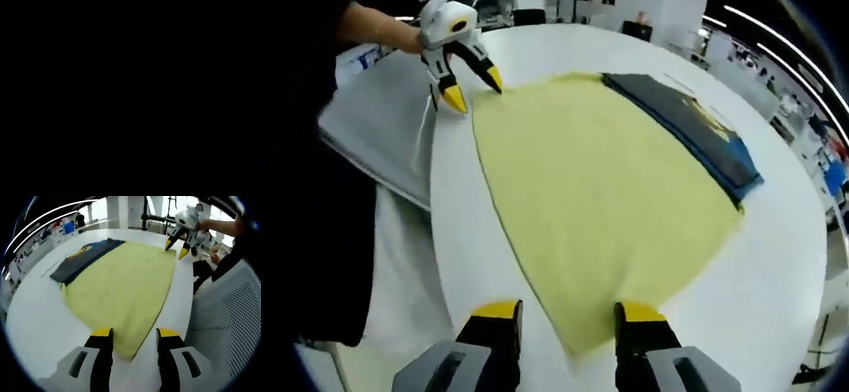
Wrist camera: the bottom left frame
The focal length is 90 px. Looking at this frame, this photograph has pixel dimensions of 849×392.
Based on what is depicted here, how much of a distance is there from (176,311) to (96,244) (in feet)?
1.43

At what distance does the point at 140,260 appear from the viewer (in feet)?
0.82

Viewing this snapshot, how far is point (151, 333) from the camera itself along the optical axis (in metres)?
0.12

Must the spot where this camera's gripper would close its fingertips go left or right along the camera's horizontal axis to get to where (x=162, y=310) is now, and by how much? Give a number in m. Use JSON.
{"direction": "right", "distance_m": 0.054}

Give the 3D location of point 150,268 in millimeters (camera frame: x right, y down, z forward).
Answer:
(44, -65, 227)

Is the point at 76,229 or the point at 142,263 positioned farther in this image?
the point at 76,229

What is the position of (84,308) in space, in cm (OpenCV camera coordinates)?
(-9.8, 3.3, 15.1)

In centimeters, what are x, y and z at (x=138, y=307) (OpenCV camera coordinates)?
(0.9, 2.7, 15.2)

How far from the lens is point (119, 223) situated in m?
2.88

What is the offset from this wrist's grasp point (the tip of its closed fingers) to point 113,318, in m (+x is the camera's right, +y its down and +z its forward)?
(-0.032, -0.006, 0.014)

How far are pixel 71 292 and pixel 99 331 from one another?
5.91 inches

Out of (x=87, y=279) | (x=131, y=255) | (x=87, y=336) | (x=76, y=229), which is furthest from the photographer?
(x=76, y=229)

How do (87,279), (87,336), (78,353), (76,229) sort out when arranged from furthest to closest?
(76,229) → (87,279) → (87,336) → (78,353)

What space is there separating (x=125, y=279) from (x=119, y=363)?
0.562 ft

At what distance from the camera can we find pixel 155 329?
128 mm

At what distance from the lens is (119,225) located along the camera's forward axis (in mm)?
2981

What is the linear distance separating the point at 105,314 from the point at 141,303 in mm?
69

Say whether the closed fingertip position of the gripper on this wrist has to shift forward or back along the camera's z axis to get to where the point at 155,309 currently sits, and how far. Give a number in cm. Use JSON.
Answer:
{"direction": "forward", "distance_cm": 2.5}

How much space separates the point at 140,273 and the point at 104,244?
0.841 ft

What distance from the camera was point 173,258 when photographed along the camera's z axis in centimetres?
26.9

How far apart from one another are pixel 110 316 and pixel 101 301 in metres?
0.04

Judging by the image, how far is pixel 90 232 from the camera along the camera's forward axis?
0.64 m

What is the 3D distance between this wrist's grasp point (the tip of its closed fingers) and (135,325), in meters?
0.008

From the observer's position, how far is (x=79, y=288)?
0.18 m

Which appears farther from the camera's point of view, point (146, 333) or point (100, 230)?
point (100, 230)

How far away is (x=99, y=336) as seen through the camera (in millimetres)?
85

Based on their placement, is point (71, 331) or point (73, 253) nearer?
point (71, 331)
